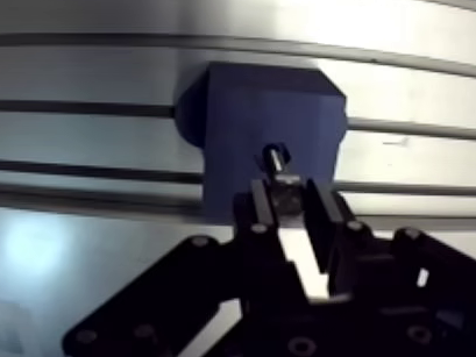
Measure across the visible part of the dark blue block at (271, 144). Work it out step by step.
Actual size ≈ 7.5 cm
Opposite edges: (203, 141), (338, 148)
Size in the image = √((338 - 203)² + (148 - 141)²) = 135 px
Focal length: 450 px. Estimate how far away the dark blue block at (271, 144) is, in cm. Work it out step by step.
Depth = focal length · actual size / size in the image = 450 · 7.5 / 135 = 25.0 cm
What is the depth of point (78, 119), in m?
0.312
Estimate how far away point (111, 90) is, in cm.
30.4
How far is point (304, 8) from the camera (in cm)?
27.8
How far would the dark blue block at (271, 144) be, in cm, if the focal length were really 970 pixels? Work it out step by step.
Depth = focal length · actual size / size in the image = 970 · 7.5 / 135 = 53.9 cm
